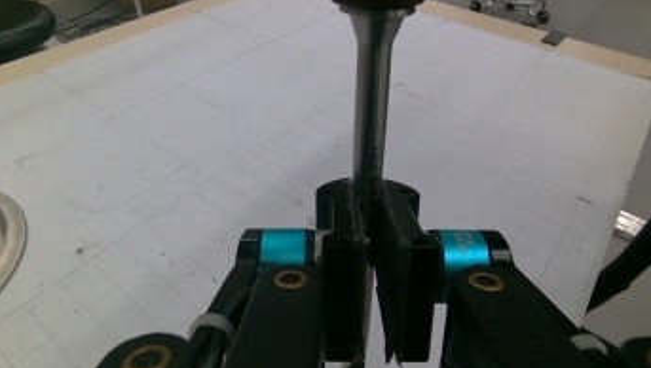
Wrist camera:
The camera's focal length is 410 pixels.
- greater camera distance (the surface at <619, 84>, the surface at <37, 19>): surface at <37, 19>
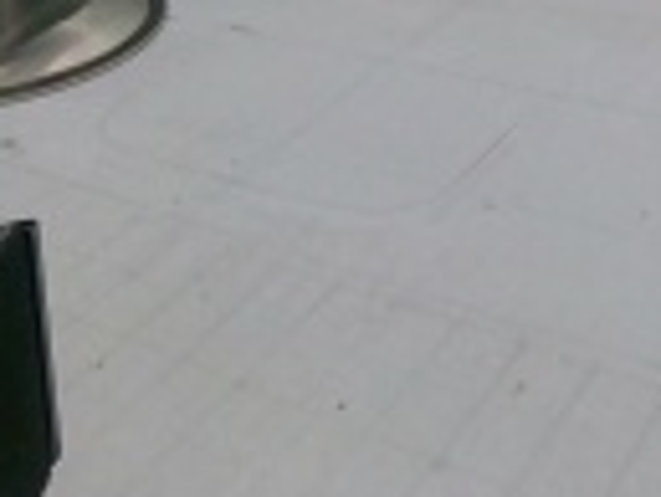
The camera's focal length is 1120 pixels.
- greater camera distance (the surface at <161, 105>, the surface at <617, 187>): surface at <161, 105>
